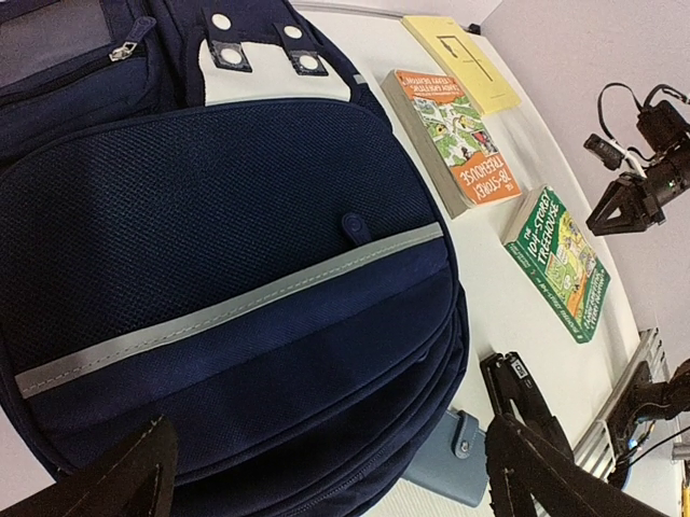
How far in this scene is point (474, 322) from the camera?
0.367 m

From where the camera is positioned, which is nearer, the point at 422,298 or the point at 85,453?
the point at 85,453

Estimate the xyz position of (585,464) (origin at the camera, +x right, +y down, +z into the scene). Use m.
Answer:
(0.337, 0.287, 0.357)

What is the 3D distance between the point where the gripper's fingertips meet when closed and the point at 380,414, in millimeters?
77

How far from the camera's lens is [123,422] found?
10.6cm

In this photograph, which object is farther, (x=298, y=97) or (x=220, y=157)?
(x=298, y=97)

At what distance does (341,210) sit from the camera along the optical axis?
0.190m

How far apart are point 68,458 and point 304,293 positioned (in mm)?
117

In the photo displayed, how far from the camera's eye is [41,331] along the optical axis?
102mm

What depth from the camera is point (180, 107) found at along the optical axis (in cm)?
17.3

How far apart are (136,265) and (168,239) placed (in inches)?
0.70

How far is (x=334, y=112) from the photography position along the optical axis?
21.3 cm

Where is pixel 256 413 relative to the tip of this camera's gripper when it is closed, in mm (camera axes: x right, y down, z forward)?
(-30, 9, 34)

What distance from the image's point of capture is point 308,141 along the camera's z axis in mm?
195

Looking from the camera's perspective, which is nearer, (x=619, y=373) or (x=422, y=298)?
(x=422, y=298)

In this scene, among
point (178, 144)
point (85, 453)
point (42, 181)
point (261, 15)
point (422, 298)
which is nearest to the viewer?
point (85, 453)

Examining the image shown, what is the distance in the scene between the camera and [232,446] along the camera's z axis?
4.63 inches

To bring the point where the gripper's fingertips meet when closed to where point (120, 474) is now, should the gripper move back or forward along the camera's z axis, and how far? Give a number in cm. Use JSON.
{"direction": "back", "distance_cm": 3.2}

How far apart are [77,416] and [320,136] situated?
18.0 cm

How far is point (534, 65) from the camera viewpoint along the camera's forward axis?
619 mm

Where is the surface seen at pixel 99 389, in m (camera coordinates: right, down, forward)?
(-0.083, 0.048, 0.104)

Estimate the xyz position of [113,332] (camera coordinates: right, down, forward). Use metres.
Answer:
(-0.082, 0.030, 0.116)

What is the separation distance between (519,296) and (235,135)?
1.246 feet

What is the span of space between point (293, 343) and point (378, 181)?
10.8 cm

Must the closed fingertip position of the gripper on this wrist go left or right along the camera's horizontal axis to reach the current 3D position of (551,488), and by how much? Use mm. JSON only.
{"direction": "right", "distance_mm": 46}

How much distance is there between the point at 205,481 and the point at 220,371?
46mm

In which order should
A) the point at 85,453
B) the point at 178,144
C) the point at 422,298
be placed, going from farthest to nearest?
the point at 422,298, the point at 178,144, the point at 85,453
